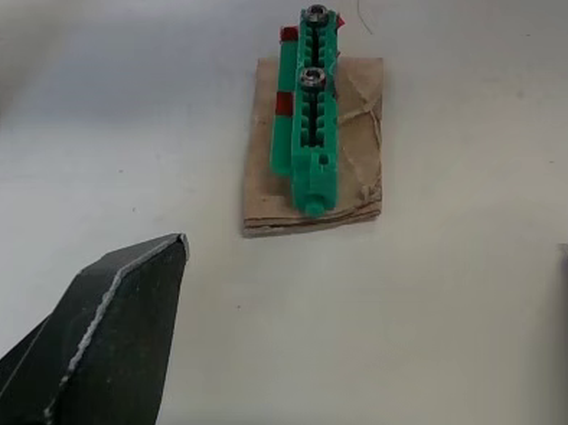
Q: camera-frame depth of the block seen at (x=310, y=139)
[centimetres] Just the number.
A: 11.1
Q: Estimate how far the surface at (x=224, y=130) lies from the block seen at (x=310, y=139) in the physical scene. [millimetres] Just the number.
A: 26
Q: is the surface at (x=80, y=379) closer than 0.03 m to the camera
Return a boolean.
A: false
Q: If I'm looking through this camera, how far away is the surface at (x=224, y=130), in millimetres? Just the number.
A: 128
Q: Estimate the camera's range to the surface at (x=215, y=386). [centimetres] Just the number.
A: 9.2
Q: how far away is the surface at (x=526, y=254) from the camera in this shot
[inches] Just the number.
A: 3.9
